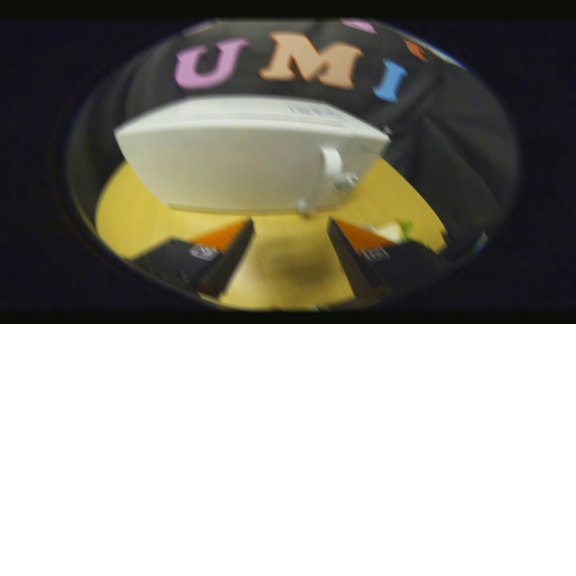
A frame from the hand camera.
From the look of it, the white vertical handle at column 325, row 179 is 203mm from the camera.
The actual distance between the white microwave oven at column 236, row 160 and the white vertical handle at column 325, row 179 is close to 124mm.
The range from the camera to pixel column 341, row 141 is 189mm.
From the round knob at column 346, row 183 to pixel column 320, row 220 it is 130mm.
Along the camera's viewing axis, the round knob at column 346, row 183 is 249mm out.
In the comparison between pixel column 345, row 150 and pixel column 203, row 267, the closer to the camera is pixel column 203, row 267.
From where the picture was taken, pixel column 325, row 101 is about 551mm away.
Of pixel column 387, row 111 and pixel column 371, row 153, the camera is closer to pixel column 371, row 153.
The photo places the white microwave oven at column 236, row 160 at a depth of 191mm.
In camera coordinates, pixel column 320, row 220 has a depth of 314mm.
